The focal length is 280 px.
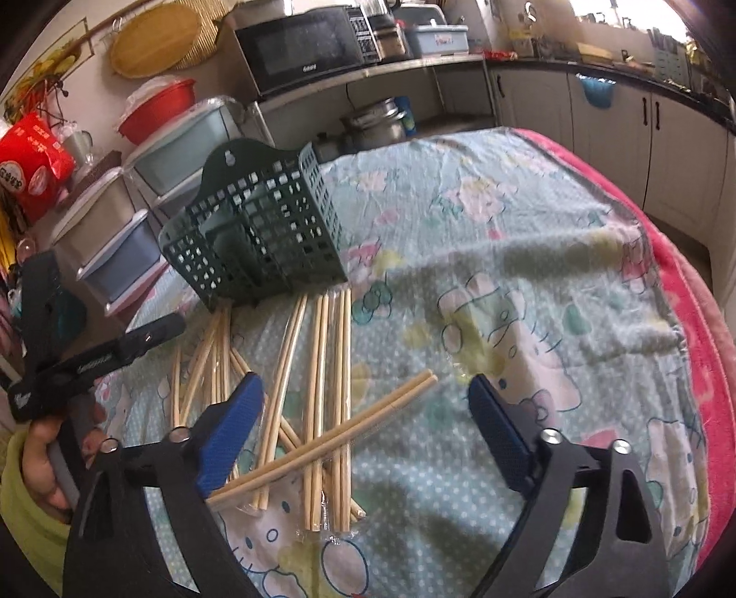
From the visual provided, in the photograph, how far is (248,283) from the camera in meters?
0.270

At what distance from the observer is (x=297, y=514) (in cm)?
12.6

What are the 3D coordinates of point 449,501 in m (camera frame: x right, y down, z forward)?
(0.041, 0.097, 0.108)

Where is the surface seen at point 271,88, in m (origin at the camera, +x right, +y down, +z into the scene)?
(-0.271, -0.617, 0.607)

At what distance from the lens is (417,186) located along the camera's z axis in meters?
0.362

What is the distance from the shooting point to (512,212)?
0.259 metres

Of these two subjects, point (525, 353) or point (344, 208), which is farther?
point (344, 208)

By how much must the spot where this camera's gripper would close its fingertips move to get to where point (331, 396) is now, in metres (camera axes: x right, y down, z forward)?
(-0.023, 0.026, 0.050)

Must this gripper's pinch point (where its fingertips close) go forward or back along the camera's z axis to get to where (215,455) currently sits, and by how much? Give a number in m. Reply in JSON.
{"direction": "back", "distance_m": 0.062}

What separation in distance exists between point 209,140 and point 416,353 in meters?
0.807

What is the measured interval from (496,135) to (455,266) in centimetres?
43.5

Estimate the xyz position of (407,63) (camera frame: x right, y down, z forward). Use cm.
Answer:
(15.4, -87.6, 75.3)

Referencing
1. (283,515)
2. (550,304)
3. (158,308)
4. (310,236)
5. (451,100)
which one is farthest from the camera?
(451,100)

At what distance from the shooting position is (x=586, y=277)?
17.5 cm

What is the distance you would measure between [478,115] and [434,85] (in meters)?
0.336

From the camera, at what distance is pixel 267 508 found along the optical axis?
13.3cm

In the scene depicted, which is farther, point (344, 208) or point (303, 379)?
point (344, 208)

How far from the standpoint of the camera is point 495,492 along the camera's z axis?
0.106m

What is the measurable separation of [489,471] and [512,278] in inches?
5.57

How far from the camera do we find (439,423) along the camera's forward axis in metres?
0.146

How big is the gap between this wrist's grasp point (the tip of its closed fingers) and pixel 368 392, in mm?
52

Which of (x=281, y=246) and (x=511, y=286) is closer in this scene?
(x=511, y=286)

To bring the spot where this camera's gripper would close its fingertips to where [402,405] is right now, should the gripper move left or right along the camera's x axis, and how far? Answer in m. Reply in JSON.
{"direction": "right", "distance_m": 0.020}

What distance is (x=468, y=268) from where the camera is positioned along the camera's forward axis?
0.681ft

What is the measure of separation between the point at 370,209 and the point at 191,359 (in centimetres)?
27.9

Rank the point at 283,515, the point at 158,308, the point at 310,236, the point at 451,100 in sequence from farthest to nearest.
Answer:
the point at 451,100, the point at 158,308, the point at 310,236, the point at 283,515

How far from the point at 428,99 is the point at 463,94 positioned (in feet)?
0.696
